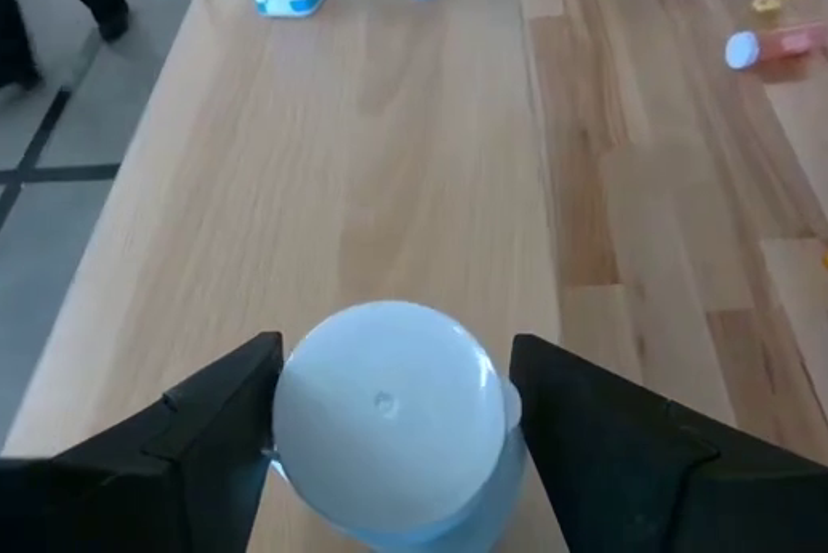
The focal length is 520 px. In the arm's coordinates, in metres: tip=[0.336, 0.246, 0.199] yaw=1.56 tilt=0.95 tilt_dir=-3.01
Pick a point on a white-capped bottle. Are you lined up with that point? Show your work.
White-capped bottle: pixel (389, 417)
Spot straight below the gripper: (408, 359)
Offset right in the picture: about -0.002 m
Offset up in the picture: about -0.018 m
Picture right, in the arm's axes = (cos(yaw), sin(yaw)) = (cos(1.56), sin(1.56)) = (0.011, 1.000)
Picture up, in the arm's axes = (-sin(yaw), cos(yaw)) = (-1.000, 0.011)
Move = offset right * picture right + offset up * picture up = -0.002 * (0.011, 1.000) + (-0.018) * (-1.000, 0.011) = (0.018, -0.002) m
Goal = tip + move = (0.336, 0.246) + (0.018, -0.002) = (0.354, 0.244) m
Distance to move = sqrt(0.018^2 + (-0.002)^2) = 0.018 m
Lined up (within 0.02 m)? 0.018 < 0.02, so yes
